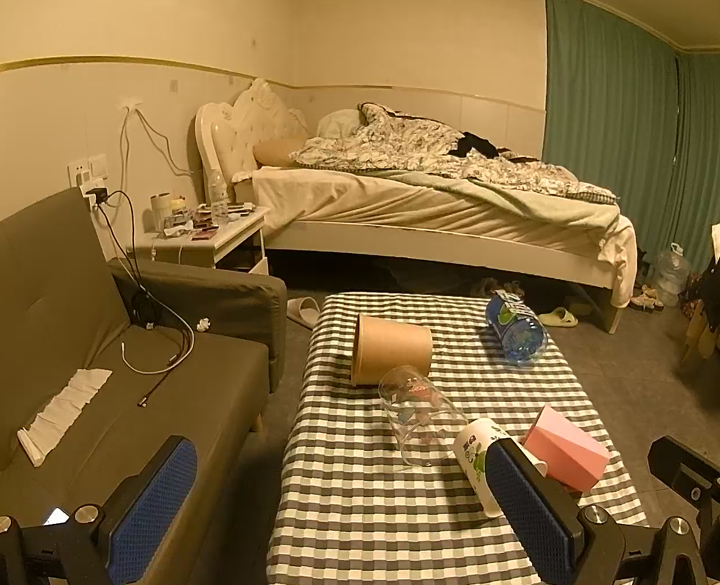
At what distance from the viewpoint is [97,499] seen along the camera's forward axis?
40.0 centimetres

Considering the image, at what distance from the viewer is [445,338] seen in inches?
20.99

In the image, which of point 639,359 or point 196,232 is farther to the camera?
point 639,359

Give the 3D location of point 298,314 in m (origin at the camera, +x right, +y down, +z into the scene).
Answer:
(-0.267, 0.092, 1.509)

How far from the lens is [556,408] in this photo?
1.299ft

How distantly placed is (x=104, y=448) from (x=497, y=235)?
1.55 m

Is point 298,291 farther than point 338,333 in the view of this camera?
Yes

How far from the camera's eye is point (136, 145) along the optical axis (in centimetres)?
102.5

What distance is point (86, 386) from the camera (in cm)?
63.5

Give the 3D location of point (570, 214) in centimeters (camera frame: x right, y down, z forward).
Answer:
(92.5, -37.3, 132.8)

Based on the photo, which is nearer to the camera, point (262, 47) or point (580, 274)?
point (580, 274)

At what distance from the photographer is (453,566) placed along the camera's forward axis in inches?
8.77

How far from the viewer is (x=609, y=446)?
32.9cm

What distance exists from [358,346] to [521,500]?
312mm

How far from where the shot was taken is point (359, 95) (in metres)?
2.58

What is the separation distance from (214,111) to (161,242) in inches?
30.02

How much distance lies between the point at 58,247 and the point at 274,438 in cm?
82.4

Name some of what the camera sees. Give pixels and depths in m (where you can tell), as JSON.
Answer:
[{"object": "nightstand", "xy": [231, 232], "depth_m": 1.144}, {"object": "pink faceted cup", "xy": [567, 455], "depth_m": 0.275}, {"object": "brown paper cup", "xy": [390, 349], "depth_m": 0.392}, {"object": "grey sofa", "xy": [39, 360], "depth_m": 0.558}, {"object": "clear glass", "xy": [419, 412]}]
